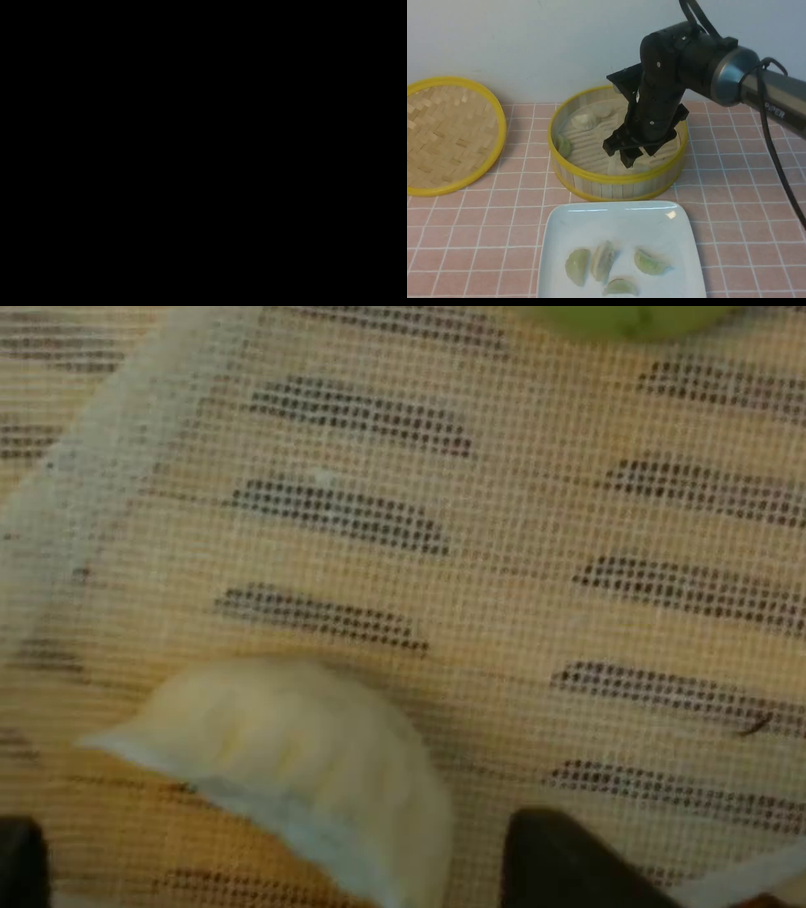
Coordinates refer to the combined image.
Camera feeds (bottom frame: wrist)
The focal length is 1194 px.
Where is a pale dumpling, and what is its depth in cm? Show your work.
Position in the image: (302, 756)
Endpoints: (169, 677), (449, 862)
Span in the image = √((449 - 169)² + (862 - 677)²) = 336 px
Physical span ≈ 4.6 cm
Distance from the camera = focal length · physical span / span in the image = 1194 · 4.6 / 336 = 16.3 cm
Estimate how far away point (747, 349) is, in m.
0.159
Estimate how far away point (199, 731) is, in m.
0.162
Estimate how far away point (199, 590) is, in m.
0.166
